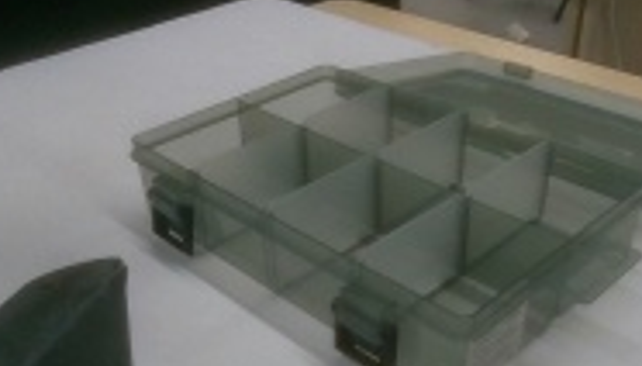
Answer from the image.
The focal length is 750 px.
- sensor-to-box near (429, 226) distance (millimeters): 289
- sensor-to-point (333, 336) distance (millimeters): 291
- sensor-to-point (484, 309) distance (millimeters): 238
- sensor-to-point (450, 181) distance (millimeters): 380
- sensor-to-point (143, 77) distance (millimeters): 540
